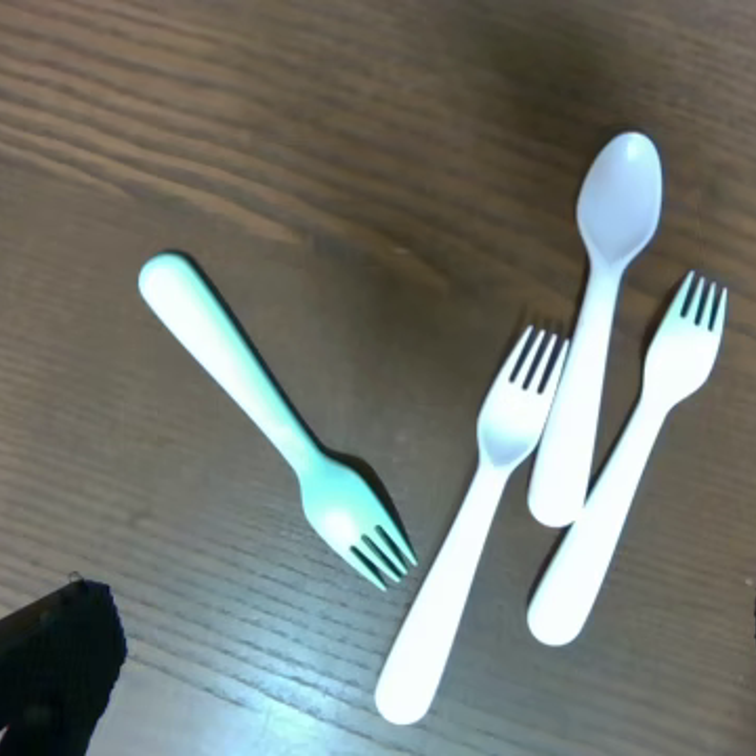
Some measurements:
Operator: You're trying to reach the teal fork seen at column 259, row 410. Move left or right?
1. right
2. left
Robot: 2
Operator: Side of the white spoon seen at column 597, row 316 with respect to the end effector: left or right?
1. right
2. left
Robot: 1
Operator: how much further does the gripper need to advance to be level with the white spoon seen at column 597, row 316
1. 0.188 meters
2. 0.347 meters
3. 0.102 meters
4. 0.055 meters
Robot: 1
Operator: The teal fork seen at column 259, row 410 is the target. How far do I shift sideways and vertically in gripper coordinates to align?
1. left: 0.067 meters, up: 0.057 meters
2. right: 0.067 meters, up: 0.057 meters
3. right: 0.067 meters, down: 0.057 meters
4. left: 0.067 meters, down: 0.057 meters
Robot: 4
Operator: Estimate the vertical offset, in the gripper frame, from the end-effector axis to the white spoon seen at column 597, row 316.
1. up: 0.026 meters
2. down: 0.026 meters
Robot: 2
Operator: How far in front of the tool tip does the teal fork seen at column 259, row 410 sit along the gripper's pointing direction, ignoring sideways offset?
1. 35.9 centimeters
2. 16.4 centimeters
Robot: 2
